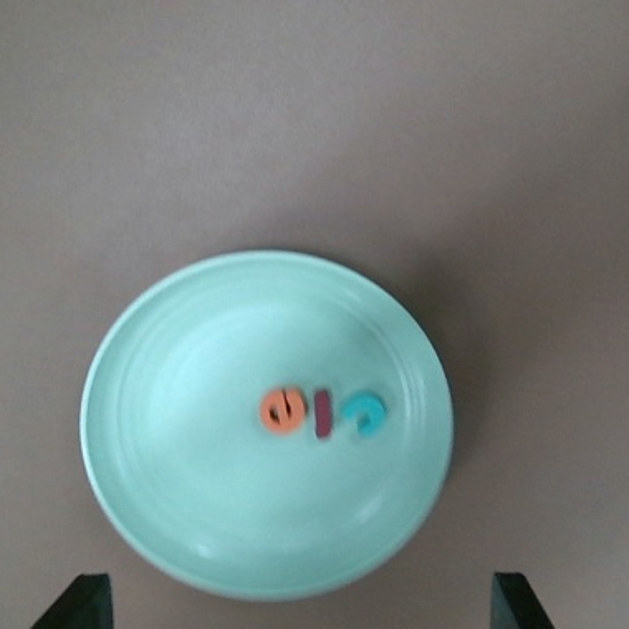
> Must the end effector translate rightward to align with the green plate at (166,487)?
no
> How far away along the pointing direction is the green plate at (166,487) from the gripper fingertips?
about 7.7 inches
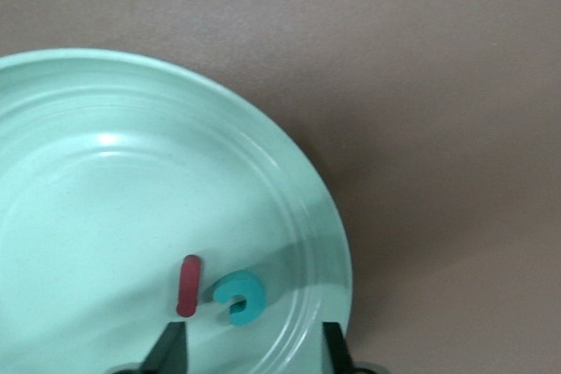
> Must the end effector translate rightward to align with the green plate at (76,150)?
no
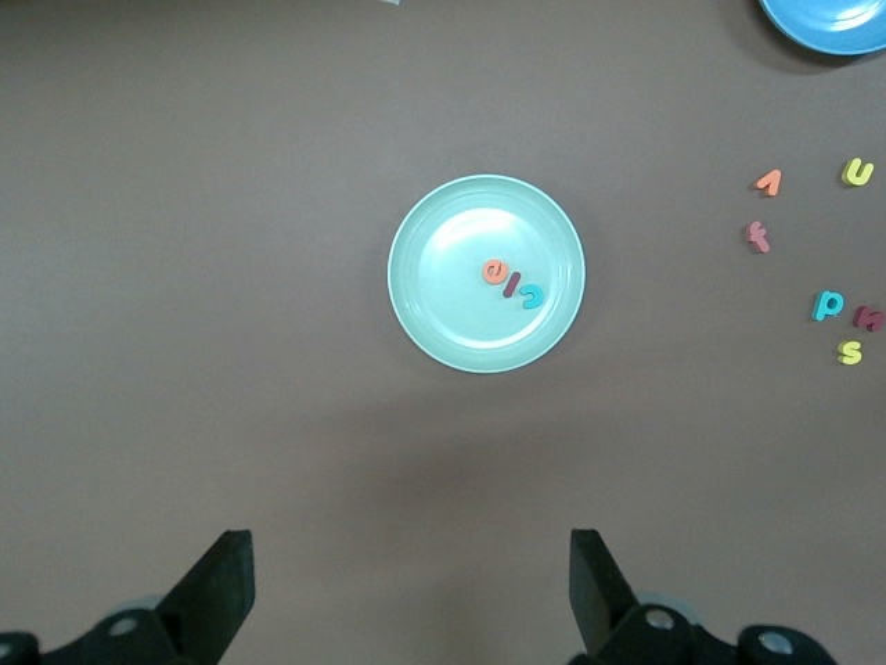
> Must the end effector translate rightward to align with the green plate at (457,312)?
yes
